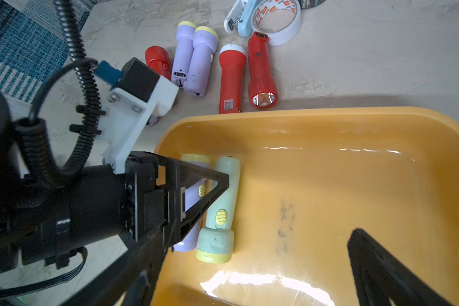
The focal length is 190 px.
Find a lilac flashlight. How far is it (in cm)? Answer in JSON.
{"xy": [206, 37], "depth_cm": 35.9}
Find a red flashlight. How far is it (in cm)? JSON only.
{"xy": [263, 88], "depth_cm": 29.0}
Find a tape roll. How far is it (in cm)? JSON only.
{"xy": [283, 1], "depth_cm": 36.2}
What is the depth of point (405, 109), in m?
0.189
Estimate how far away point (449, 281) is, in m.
0.186
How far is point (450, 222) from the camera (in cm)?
19.2
